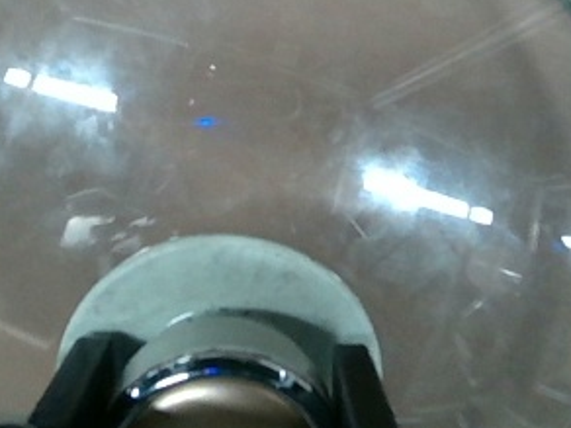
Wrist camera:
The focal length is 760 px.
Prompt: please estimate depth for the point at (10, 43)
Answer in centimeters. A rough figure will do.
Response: 21 cm

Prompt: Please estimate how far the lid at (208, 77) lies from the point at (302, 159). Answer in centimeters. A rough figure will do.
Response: 4 cm

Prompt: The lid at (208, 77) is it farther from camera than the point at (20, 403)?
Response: no

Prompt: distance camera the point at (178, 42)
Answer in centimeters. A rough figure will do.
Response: 21 cm

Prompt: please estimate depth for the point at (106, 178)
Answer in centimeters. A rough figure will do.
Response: 22 cm

